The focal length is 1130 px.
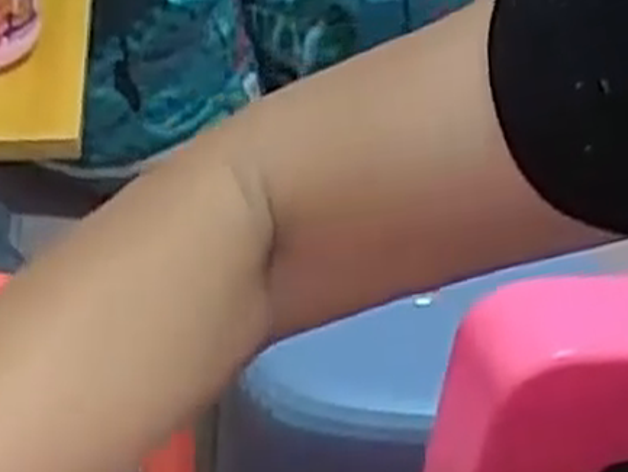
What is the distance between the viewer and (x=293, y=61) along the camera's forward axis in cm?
137.9

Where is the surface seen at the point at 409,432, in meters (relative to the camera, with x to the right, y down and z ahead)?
(0.059, 0.124, 0.743)

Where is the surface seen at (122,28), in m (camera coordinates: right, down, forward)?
(-0.193, -0.210, 1.119)

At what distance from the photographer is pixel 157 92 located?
1.196 m

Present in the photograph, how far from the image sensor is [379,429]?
74.5 centimetres

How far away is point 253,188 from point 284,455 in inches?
17.96

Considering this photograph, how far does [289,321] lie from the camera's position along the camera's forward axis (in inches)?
14.42

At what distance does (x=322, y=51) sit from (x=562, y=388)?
2.994 feet

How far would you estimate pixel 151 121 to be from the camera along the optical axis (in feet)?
3.993

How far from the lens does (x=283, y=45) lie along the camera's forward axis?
1.347 metres

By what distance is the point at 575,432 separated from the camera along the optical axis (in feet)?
1.719

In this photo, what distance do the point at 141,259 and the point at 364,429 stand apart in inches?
17.56

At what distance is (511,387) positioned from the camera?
1.637 feet

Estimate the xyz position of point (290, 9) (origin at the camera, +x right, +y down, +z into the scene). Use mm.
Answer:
(-27, -260, 1288)

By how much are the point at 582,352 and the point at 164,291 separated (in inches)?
8.89

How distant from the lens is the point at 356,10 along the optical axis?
1.328m

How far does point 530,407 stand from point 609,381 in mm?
35
